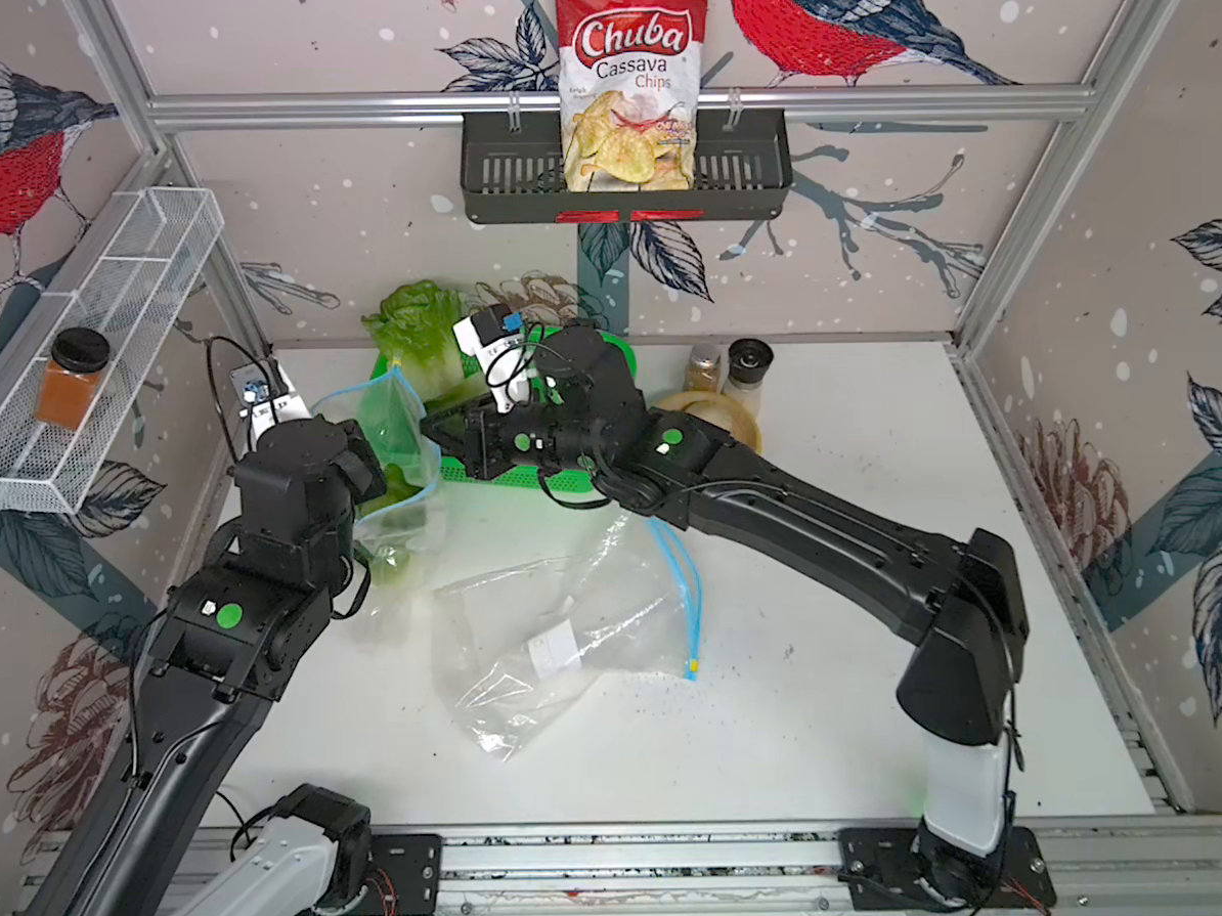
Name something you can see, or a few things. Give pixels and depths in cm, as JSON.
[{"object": "black cap pepper grinder", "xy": [751, 357], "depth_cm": 105.4}]
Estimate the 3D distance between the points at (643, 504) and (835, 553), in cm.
14.0
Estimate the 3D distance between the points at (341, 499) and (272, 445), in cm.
5.8
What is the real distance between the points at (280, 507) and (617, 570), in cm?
53.4
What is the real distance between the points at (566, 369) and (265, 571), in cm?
25.2
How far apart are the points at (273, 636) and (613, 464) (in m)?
0.269
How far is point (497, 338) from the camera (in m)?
0.639
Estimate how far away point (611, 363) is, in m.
0.559
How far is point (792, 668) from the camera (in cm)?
89.1
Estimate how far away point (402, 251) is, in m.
1.158
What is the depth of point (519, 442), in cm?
64.0
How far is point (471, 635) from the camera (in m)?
0.913
